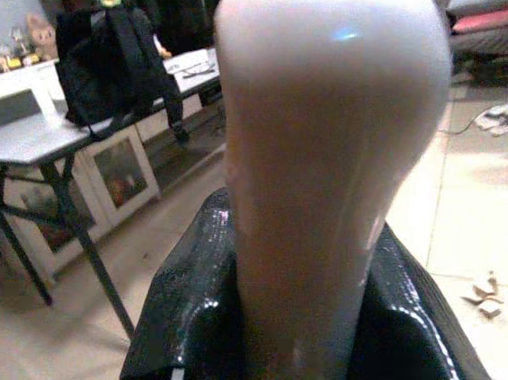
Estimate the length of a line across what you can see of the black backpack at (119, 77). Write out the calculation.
Real size ≈ 25.2 cm
Edge pixels: (62, 86), (165, 70)
Apparent size = √((165 - 62)² + (86 - 70)²) = 104 px
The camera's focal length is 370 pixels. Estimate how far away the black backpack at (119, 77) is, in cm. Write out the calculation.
Depth = focal length · real size / apparent size = 370 · 25.2 / 104 = 89.7 cm
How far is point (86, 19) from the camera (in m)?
0.846
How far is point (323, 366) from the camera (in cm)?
6.0
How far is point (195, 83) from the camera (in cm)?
117.2
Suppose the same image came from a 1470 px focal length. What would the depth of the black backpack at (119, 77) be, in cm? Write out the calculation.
Depth = focal length · real size / apparent size = 1470 · 25.2 / 104 = 356.2 cm
